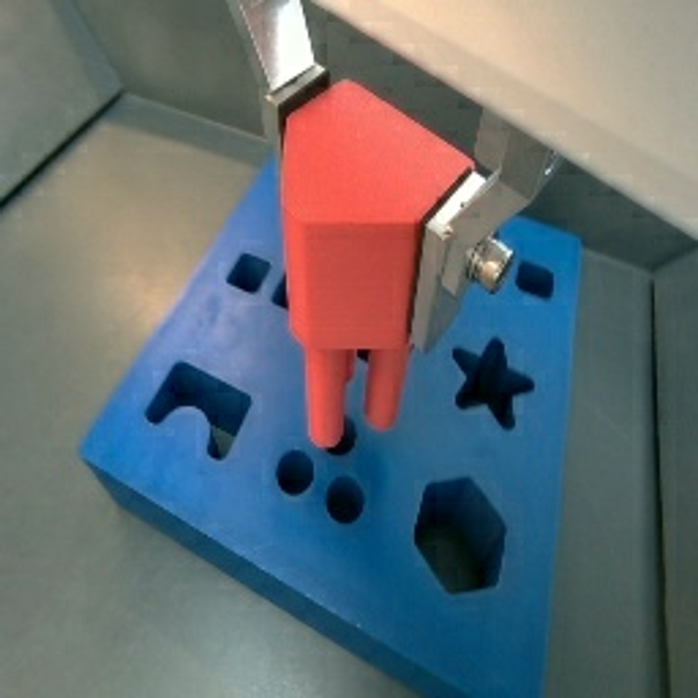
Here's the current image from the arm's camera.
Input: Checking: how far is the spot at column 628, row 587 from my camera right now (centimetres)? Don't use digits.
Output: Twenty-three centimetres.
Input: Checking: how far is the spot at column 579, row 44 from my camera right now (centimetres)? Don't use digits.
Output: Six centimetres.
Input: Checking: how far is the spot at column 369, row 612 from my camera right now (centimetres)? Don't use digits.
Output: Eighteen centimetres.
Input: Checking: how far is the spot at column 88, row 380 from my camera right now (centimetres)? Don't use digits.
Output: Twenty-nine centimetres.
Input: Checking: how far is the spot at column 421, row 612 from my camera right now (centimetres)? Don't use digits.
Output: Eighteen centimetres.
